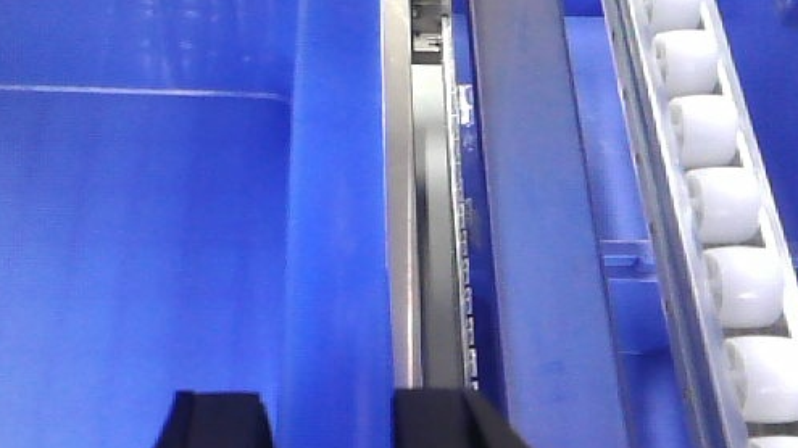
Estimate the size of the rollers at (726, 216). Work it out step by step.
Physical span ≈ 3.0 cm
Endpoints: (720, 168), (730, 244)
Span in pixels = √((730 − 720)² + (244 − 168)²) = 77 px
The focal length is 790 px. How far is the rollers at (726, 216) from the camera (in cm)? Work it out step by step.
Distance = focal length × physical span / span in pixels = 790 × 3.0 / 77 = 30.8 cm
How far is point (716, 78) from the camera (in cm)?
34.2
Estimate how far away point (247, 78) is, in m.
0.316
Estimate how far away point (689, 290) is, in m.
0.294
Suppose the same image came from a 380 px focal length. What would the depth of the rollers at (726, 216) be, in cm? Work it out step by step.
Distance = focal length × physical span / span in pixels = 380 × 3.0 / 77 = 14.8 cm
